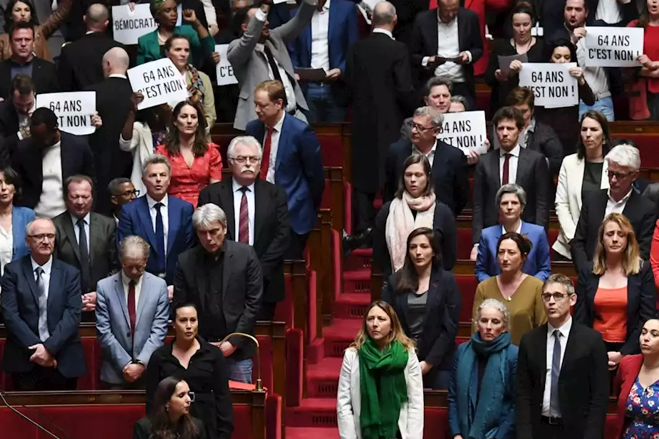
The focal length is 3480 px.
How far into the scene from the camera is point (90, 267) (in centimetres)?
1720

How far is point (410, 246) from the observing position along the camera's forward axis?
16030 mm

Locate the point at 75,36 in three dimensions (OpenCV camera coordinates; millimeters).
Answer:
(-1674, -1206, 22962)

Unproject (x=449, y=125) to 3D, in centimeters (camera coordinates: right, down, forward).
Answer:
(65, -51, 1882)

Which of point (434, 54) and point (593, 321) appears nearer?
point (593, 321)

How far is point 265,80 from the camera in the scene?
2003 cm

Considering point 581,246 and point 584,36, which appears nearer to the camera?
point 581,246

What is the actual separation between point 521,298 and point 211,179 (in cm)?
281

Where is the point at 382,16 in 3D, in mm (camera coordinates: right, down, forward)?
(299, -1155, 19738)

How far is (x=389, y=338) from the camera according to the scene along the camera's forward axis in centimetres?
1517

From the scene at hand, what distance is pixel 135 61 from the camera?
2104 cm

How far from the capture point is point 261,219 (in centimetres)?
1727

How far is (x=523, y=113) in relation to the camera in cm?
1847

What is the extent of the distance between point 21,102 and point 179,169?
1.35 m

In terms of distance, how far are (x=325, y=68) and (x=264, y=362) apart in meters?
5.07

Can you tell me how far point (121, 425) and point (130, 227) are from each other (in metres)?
1.78

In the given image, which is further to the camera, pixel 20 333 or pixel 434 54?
pixel 434 54

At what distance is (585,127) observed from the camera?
1766cm

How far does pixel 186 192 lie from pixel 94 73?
2339mm

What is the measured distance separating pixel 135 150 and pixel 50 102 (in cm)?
55

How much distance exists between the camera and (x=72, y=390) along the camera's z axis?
15810mm
